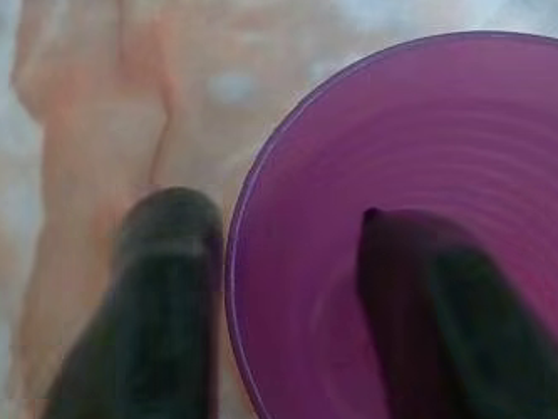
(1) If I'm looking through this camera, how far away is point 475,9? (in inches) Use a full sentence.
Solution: From where the picture was taken, point 475,9 is about 7.9 inches away.
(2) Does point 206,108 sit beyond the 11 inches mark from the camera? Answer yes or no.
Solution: no
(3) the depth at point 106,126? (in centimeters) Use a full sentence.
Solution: In camera coordinates, point 106,126 has a depth of 19.8 centimeters.
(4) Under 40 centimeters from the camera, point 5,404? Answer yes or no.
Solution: yes
